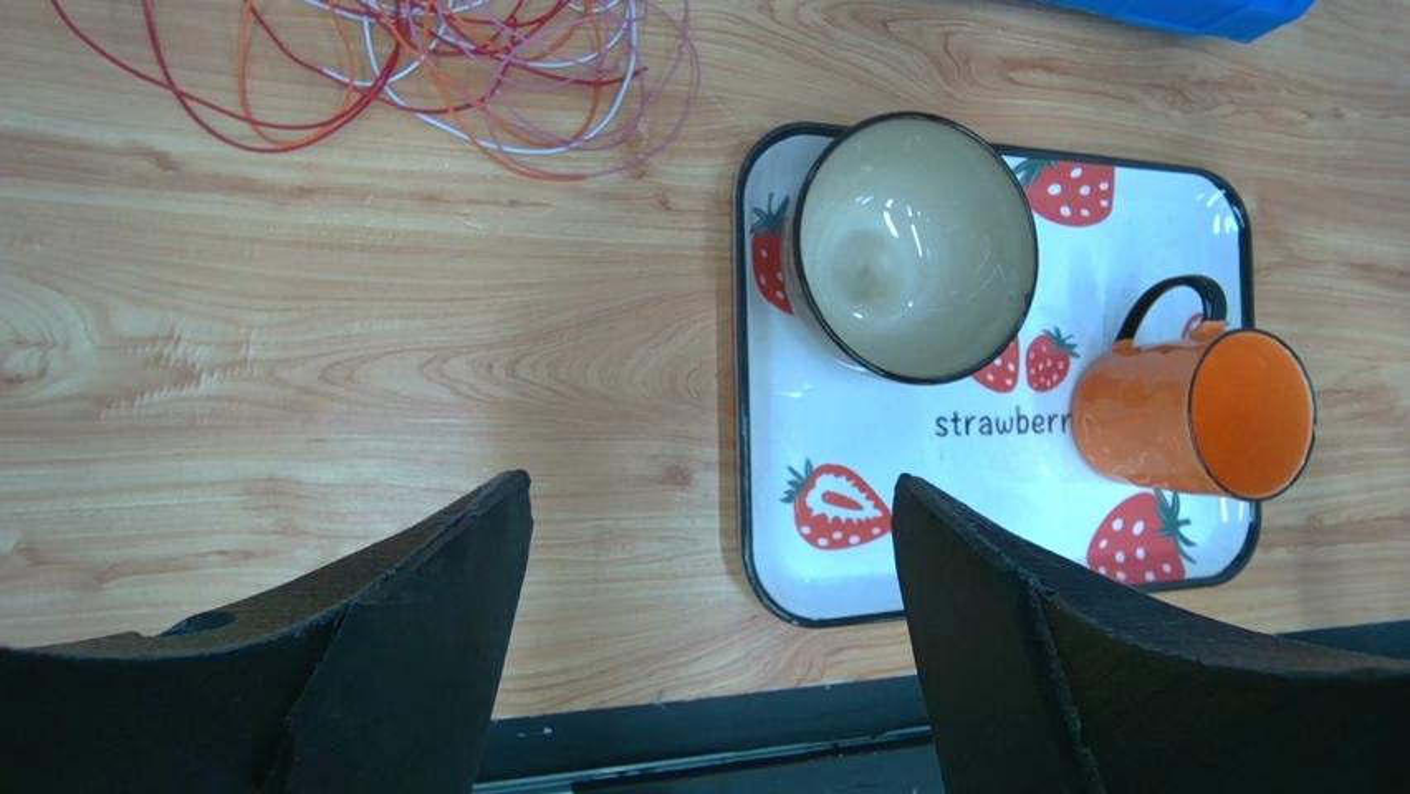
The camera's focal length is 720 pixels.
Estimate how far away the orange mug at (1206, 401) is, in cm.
36.8
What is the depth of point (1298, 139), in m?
0.503
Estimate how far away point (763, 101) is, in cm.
39.0
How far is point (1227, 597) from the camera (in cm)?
47.0
